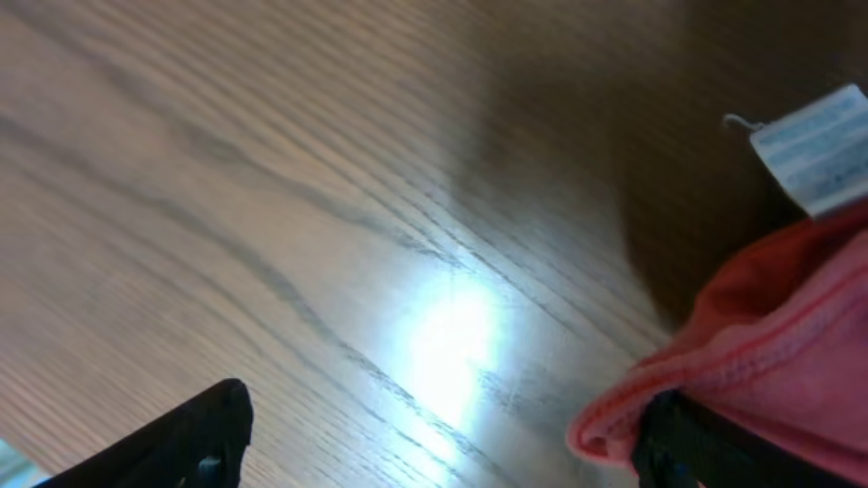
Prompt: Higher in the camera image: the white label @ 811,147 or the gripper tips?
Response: In the camera image, the white label @ 811,147 appears higher than the gripper tips.

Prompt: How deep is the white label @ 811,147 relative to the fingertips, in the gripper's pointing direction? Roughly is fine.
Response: Close to 7 cm.

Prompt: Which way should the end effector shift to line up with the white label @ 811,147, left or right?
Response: Should be right.

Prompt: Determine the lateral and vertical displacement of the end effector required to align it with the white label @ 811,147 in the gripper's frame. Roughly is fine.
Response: Go 12 cm to the right and 4 cm up.

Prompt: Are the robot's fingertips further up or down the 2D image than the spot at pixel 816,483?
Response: In the 2D image, the robot's fingertips appear further up.

